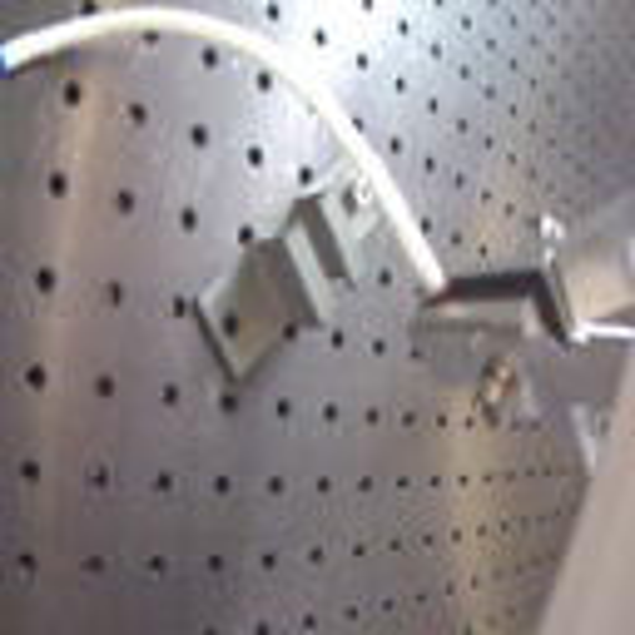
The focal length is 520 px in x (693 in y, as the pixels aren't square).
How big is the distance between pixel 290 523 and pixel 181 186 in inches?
4.51

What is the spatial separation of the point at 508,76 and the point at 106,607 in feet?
1.02

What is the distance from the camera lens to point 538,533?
1.116 feet

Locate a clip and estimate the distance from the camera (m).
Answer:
(295,280), 0.189 m

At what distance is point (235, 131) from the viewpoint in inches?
7.81

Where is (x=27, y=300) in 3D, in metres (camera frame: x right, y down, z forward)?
(-0.098, -0.005, 0.155)

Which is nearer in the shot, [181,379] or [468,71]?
[181,379]

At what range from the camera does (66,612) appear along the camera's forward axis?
0.16 m

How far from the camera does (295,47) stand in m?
0.21

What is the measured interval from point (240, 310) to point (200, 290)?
16 millimetres

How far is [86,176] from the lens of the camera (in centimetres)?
16.5

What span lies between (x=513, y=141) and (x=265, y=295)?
19.2 centimetres

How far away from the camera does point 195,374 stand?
19.2cm

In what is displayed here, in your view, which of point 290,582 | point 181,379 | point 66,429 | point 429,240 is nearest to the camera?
point 66,429

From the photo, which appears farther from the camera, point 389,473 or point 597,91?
point 597,91

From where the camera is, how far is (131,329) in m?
0.18

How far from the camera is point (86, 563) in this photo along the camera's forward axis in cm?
17.4

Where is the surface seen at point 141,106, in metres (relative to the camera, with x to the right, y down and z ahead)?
(-0.066, -0.059, 0.178)
